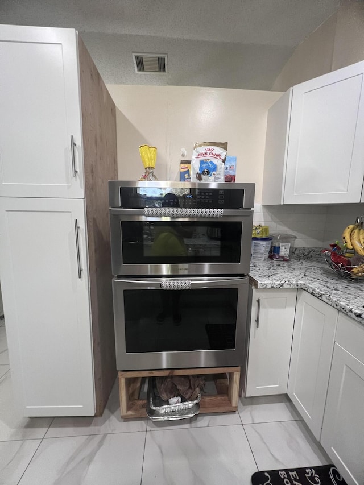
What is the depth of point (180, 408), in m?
1.15
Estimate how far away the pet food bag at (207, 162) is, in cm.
114.0
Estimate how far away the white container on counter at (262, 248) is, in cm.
148.5
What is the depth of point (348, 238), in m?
1.17
